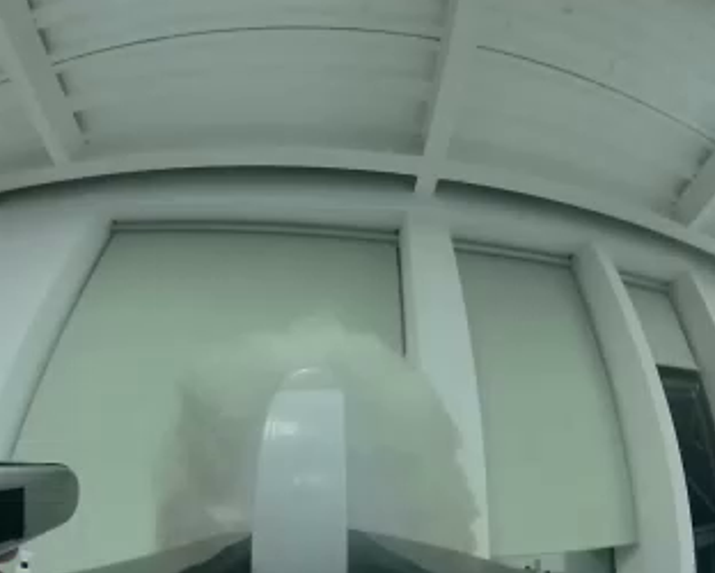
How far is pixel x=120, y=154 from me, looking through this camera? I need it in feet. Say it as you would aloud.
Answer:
Five feet.
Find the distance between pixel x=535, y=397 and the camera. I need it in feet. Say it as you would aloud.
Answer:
Four feet.
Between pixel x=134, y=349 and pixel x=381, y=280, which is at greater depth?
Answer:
Pixel x=381, y=280.
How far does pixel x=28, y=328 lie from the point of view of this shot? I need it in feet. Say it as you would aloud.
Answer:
Three feet.
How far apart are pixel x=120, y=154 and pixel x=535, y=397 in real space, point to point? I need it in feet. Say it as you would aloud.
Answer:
Eight feet.
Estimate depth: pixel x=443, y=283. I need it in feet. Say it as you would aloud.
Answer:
Five feet.
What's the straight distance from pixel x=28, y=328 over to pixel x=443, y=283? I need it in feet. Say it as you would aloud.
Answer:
Six feet.
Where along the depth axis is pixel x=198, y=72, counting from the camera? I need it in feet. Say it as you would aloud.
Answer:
Five feet.
